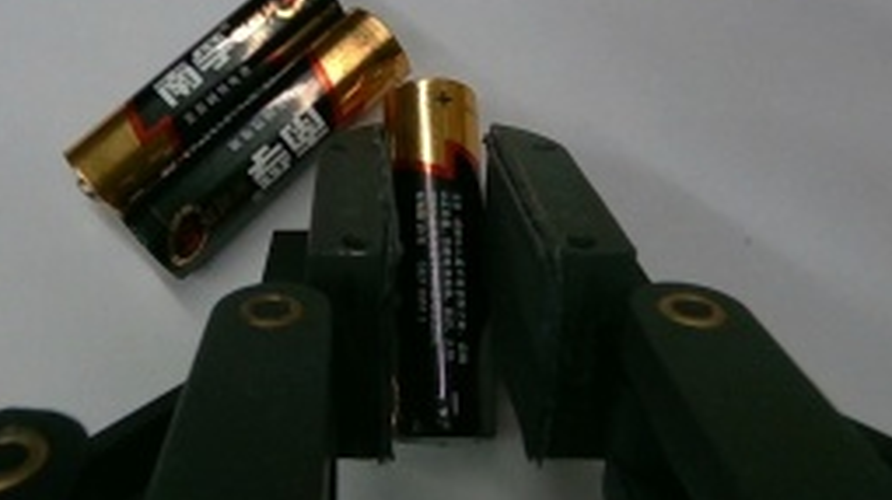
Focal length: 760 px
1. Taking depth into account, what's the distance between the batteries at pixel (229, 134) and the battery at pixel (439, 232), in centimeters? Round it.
4 cm
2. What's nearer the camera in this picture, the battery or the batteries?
the battery
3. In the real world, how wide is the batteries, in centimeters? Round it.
1 cm
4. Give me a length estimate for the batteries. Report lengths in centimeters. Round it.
5 cm
